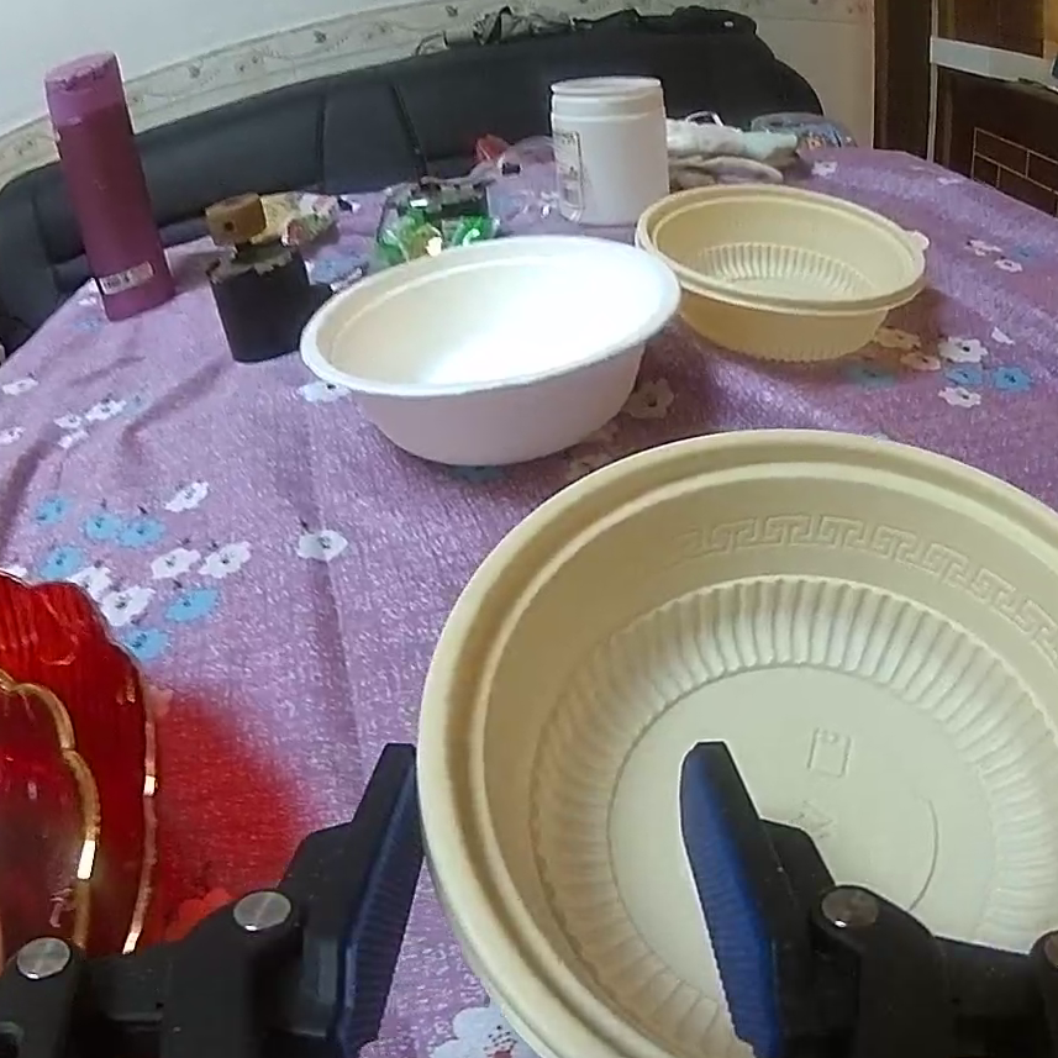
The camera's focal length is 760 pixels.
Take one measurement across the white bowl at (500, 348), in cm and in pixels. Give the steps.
Real size ~ 12.0 cm
Edge pixels: (341, 386), (673, 316)
Size in the image = sqrt((673 - 341)**2 + (386 - 316)**2) = 339 px
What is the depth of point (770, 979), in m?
0.071
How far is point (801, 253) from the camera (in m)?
0.394
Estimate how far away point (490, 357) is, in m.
0.348
